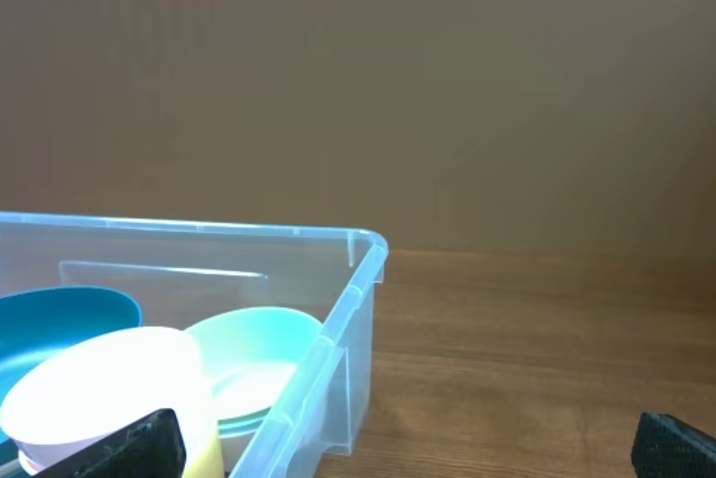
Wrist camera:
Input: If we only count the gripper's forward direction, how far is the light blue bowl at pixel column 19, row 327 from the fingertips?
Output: 9.6 inches
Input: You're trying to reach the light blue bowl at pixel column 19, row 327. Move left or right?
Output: left
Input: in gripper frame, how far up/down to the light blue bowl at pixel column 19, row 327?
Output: down 5.2 inches
